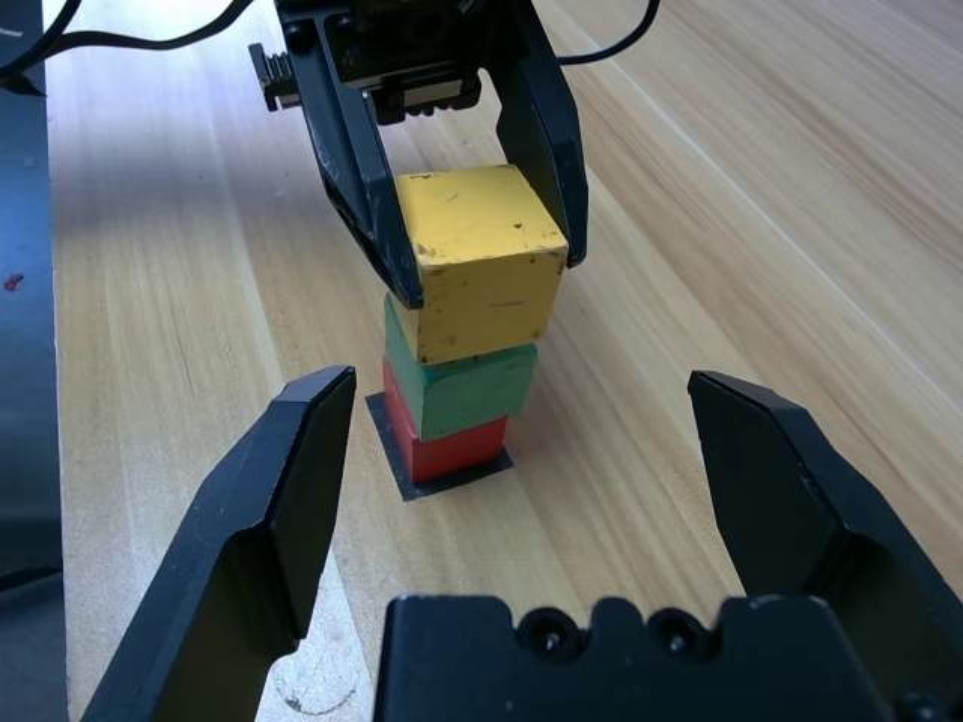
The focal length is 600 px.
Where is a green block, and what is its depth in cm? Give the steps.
Location: (453, 397)
Opposite edges: (391, 363), (521, 406)
Size in the image = sqrt((521 - 391)^2 + (406 - 363)^2) = 137 px
Physical size ≈ 4.9 cm
Distance from the camera = focal length * physical size / size in the image = 600 * 4.9 / 137 = 21.5 cm
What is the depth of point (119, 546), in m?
0.219
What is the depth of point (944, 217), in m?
0.391
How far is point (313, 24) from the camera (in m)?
0.162
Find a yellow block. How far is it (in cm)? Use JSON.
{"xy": [489, 247], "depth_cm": 15.7}
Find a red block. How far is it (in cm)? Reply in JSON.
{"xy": [429, 459], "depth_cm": 23.5}
